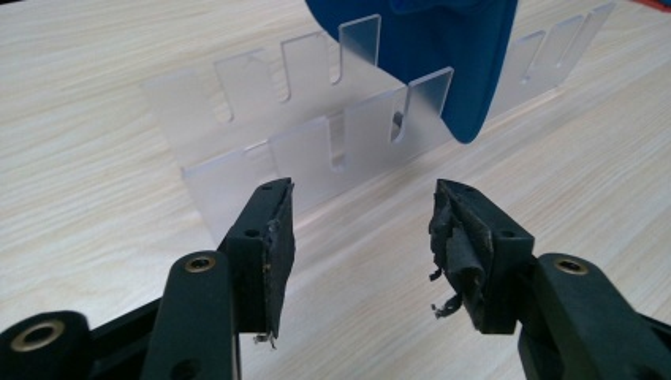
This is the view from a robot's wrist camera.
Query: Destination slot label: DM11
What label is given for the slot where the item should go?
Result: DM11
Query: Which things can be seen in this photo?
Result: A black two-jaw gripper, a clear slotted rack, a dark blue object, a bit of something red at the edge, and a pale wood-grain surface.
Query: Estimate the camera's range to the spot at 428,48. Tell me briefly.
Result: 19.4 centimetres from the camera.
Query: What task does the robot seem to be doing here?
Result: It seems to be placing a blue object into a slotted clear rack or taking it out.
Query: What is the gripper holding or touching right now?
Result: Nothing; its jaws are open and empty.
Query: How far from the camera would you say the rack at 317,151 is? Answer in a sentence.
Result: That's 16.6 centimetres.
